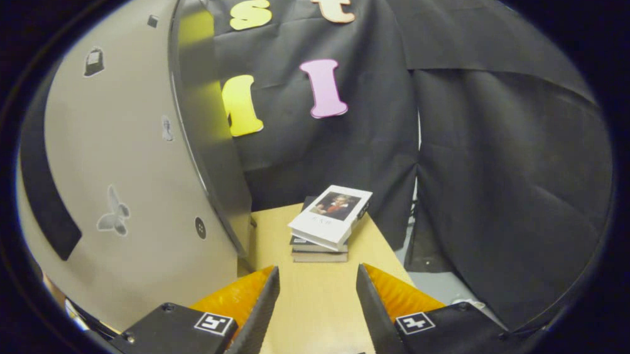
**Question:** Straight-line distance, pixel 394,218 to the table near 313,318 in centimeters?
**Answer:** Straight line: 91.6 centimetres.

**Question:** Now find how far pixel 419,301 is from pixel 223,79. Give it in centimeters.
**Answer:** 101.7 centimetres or so.

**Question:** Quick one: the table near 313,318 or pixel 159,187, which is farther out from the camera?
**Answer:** The table near 313,318 is more distant.

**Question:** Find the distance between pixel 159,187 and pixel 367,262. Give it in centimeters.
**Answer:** I get 52.2 centimetres.

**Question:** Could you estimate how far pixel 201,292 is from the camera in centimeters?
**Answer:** 21.1 centimetres from the camera.

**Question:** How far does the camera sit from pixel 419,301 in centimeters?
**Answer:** I'd say 7.8 centimetres.

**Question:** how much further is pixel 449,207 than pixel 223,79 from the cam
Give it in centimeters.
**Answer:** That's about 12.7 centimetres.

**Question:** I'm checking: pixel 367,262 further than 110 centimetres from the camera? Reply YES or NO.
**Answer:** NO

